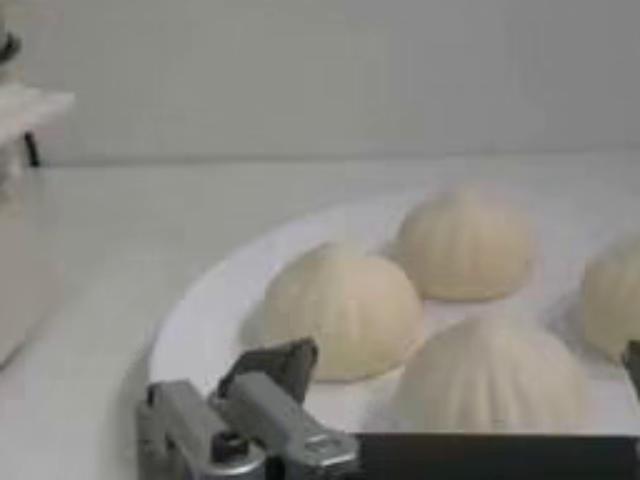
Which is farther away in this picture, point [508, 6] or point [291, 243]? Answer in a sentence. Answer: That would be point [508, 6].
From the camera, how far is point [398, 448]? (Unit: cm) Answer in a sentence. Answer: It's 17 centimeters away.
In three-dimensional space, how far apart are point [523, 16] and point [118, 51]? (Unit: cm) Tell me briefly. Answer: About 33 centimeters.
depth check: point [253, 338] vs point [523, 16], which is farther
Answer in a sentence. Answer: Point [523, 16] lies farther out.
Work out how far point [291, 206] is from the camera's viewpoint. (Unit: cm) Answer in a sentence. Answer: Point [291, 206] sits about 60 centimeters away.
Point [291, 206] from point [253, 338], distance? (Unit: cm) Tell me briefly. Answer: About 20 centimeters, straight-line.
